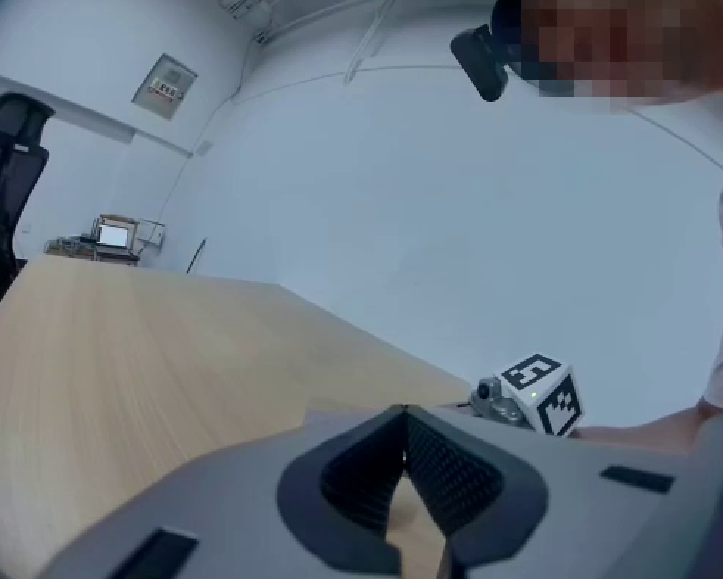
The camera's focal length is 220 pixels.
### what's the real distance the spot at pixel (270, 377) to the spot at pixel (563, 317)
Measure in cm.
85.9 centimeters

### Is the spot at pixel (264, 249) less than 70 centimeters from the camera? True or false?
false

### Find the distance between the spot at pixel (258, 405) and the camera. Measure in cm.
32.0 centimeters

